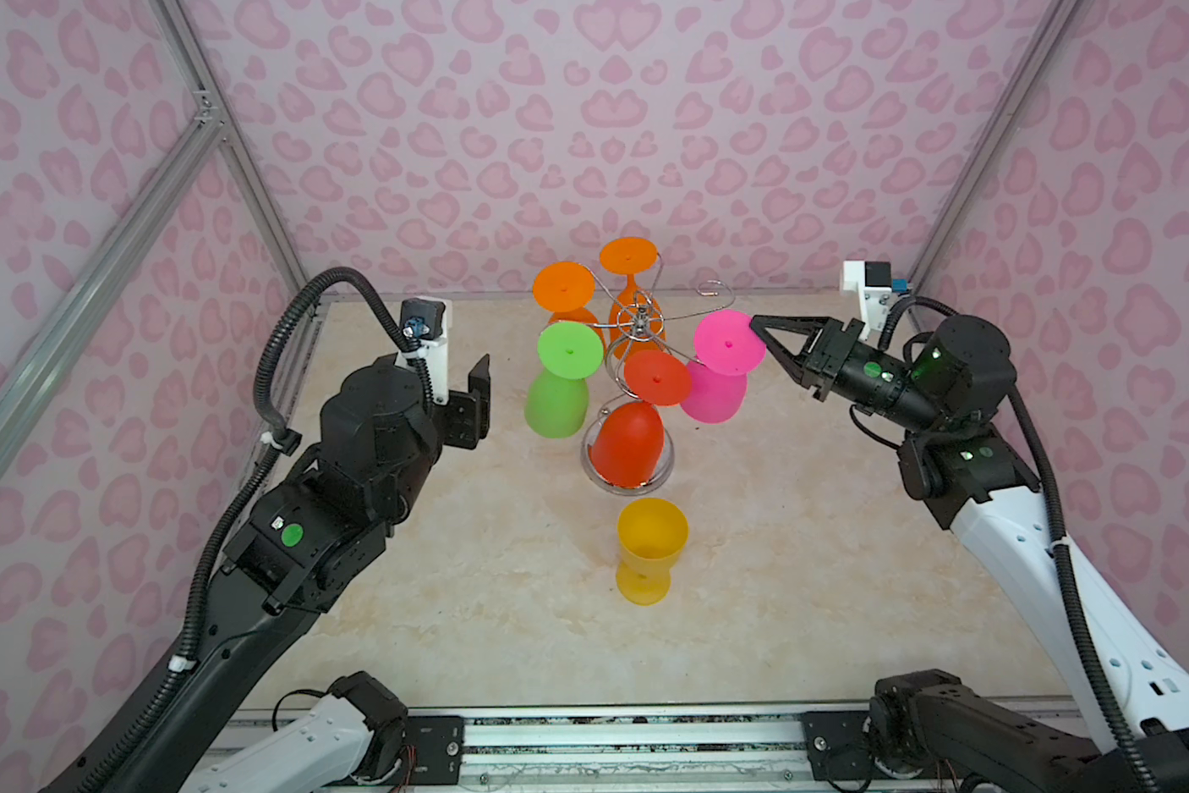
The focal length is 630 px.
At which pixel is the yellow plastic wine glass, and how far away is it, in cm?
(654, 531), 76.8 cm
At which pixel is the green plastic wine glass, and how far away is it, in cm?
(569, 352), 71.2 cm
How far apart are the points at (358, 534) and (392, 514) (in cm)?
4.6
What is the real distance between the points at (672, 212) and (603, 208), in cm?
12.4
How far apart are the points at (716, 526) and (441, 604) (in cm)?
40.6
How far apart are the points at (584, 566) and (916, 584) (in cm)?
46.0
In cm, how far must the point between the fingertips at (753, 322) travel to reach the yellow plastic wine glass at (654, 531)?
28.4
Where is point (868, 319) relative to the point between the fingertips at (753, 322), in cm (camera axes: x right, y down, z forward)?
9.7, 0.0, -5.4
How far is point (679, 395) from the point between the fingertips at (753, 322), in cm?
11.3
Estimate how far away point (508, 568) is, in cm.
89.6
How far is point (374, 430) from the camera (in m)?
0.437
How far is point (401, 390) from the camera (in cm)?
45.4
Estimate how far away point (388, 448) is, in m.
0.453
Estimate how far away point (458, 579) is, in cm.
88.6
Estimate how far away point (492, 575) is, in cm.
88.7
